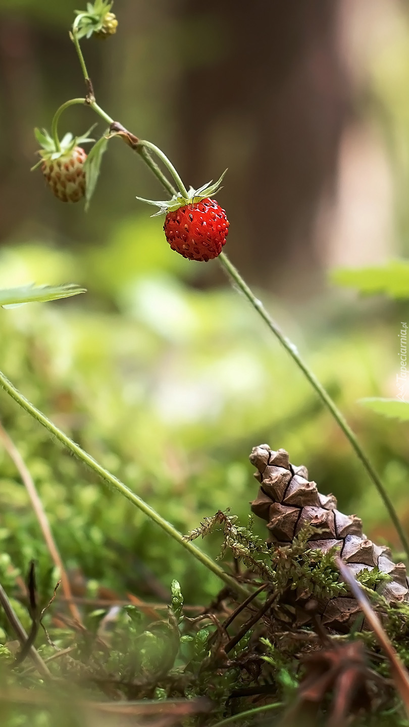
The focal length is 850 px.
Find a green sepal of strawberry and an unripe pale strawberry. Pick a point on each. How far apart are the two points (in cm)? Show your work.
Green sepal of strawberry: at (184, 200), depth ≈ 14.2 cm
Unripe pale strawberry: at (63, 165), depth ≈ 15.2 cm
Difference across the image ≈ 2.3 cm
Depth difference = 15.2 − 14.2 = 1.0 cm
Total distance = √(difference across the image² + depth difference²) = √(2.3² + 1.0²) = 2.5 cm
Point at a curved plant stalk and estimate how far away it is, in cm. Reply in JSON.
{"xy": [266, 320], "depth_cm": 15.4}
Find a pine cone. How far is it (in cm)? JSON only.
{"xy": [331, 527], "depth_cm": 14.1}
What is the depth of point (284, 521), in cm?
13.8
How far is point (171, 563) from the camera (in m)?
0.212
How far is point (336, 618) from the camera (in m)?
0.134
